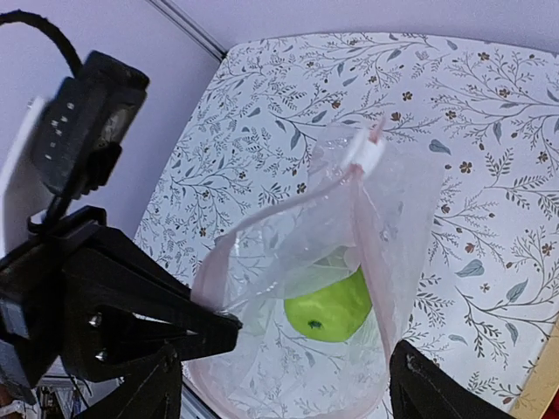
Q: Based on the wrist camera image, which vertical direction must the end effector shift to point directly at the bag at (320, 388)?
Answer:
Down.
